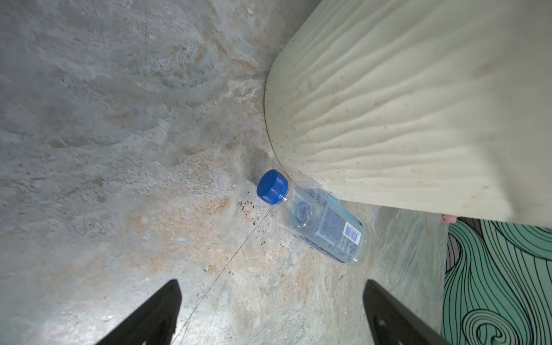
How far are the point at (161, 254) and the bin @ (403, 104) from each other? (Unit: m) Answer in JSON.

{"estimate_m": 0.212}

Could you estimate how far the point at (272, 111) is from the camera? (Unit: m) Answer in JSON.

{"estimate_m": 0.220}

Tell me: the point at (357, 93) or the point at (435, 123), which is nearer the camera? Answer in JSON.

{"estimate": "point at (435, 123)"}

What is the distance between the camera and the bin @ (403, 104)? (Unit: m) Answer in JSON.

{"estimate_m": 0.110}

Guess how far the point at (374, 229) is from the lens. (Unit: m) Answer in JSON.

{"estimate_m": 0.360}

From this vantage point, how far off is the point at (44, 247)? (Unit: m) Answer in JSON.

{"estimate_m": 0.135}

